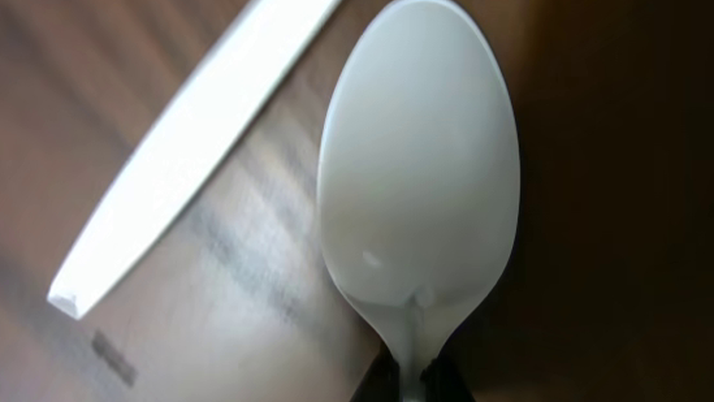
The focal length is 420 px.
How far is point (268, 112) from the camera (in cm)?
7.6
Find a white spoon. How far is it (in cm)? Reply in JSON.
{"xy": [420, 168], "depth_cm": 7.7}
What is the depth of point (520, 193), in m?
0.081
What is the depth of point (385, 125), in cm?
7.5
